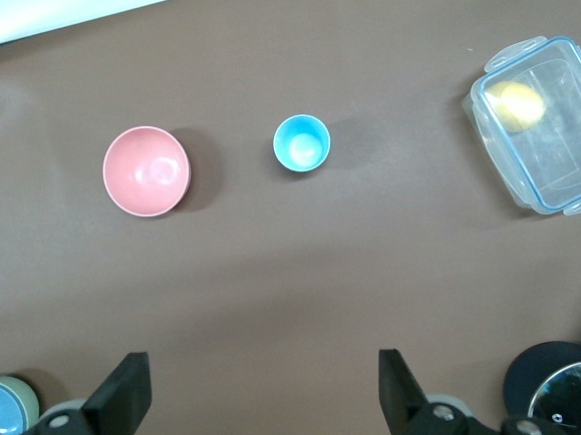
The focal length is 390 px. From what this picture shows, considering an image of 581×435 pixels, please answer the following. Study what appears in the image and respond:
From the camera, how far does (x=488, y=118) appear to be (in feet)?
1.663

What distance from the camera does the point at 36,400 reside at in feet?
2.171

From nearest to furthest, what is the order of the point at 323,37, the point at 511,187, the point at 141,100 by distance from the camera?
the point at 511,187, the point at 323,37, the point at 141,100

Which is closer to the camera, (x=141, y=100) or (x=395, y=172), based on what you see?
(x=395, y=172)

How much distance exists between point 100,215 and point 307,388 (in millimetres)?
441

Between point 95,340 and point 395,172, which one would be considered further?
point 95,340

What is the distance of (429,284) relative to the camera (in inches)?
23.20

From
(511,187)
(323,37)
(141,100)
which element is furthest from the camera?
(141,100)

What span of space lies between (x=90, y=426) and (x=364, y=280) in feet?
1.712

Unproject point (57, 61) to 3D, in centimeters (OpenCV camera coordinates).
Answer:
(-39.0, -26.2, 64.3)

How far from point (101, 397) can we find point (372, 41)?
0.595 metres

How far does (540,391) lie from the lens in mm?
501

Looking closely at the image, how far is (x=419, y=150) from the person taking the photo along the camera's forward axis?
583 millimetres

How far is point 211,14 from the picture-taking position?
0.610 metres

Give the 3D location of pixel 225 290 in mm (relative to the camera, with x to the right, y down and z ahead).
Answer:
(-105, 117, 627)

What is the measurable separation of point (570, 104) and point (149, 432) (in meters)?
0.813

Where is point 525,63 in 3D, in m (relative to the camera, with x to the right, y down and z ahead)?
(0.316, -0.207, 0.514)

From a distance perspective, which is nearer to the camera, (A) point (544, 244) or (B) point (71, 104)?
(A) point (544, 244)

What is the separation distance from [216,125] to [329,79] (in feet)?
0.628

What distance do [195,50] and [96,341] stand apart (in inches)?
20.11

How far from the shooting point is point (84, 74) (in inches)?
25.15

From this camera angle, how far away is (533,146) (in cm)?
50.8

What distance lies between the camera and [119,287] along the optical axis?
648 mm
